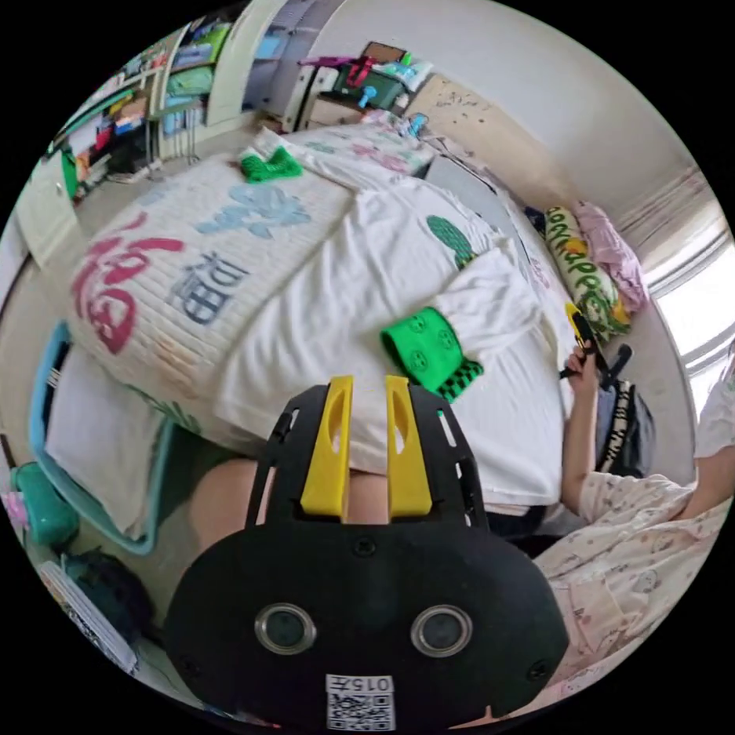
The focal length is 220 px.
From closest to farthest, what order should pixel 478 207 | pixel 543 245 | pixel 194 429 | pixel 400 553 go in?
pixel 400 553
pixel 194 429
pixel 478 207
pixel 543 245

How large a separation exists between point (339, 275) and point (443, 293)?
21.0 centimetres

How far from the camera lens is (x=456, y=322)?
0.397 m

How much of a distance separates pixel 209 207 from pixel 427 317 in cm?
46.9

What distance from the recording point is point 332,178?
1.494 ft

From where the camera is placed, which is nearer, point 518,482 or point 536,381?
point 518,482

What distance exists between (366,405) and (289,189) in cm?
51.2

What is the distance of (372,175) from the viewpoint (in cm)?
54.3

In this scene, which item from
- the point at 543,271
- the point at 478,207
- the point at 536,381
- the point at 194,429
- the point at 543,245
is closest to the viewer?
the point at 194,429

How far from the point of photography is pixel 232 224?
0.307 metres

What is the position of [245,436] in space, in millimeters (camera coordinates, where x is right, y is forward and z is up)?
(-156, 249, -87)

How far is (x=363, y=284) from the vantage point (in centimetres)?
34.3

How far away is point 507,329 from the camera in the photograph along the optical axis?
468 millimetres

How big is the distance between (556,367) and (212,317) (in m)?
0.850

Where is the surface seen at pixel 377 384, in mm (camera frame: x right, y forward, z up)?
(14, 291, -23)

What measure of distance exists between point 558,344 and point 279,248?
0.845 meters

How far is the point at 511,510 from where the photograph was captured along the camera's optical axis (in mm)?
323

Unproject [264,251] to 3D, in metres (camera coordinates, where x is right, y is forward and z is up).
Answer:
(-0.171, 0.315, 0.194)

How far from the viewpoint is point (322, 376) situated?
0.885 ft

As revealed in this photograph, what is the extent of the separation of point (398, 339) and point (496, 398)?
0.760ft

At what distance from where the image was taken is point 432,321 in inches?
13.47

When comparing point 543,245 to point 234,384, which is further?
point 543,245

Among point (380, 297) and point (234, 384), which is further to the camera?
point (380, 297)
